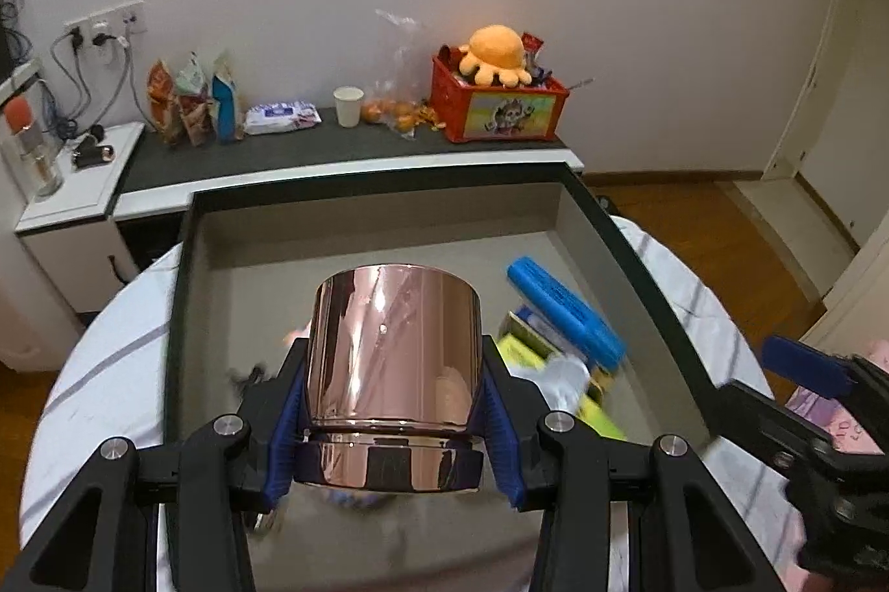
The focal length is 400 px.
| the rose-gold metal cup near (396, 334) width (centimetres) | 4 |
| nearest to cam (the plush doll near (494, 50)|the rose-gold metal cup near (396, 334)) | rose-gold metal cup |
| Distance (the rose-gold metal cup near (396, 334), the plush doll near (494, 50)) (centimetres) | 98 |
